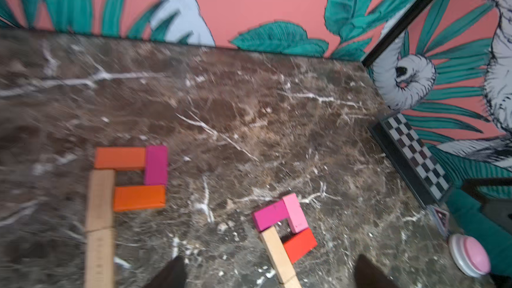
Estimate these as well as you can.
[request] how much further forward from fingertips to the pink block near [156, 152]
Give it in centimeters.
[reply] About 21.3 cm, forward only.
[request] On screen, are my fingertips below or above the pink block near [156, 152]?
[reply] In the image, the fingertips are below the pink block near [156, 152].
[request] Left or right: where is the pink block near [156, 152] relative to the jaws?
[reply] I'd say left.
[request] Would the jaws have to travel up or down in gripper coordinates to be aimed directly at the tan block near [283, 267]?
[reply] In the tool frame, the vertical direction toward the tan block near [283, 267] is down.
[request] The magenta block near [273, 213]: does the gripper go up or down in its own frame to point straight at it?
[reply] It's down in the gripper's frame.
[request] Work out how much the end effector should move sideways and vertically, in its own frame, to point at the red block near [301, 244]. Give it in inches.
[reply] The in-plane displacement from the gripper axis to the red block near [301, 244] amounts to 2.2 in to the right and 7.5 in down.
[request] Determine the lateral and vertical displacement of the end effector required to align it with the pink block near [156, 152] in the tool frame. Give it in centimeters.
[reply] It's 17.3 cm to the left and 4.9 cm down in the gripper's frame.
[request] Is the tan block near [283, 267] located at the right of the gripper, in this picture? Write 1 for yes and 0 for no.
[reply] 1
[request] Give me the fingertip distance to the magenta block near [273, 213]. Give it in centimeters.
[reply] Looks like 24.7 cm.
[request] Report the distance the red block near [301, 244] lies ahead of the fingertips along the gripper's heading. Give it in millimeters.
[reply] 171 mm or so.
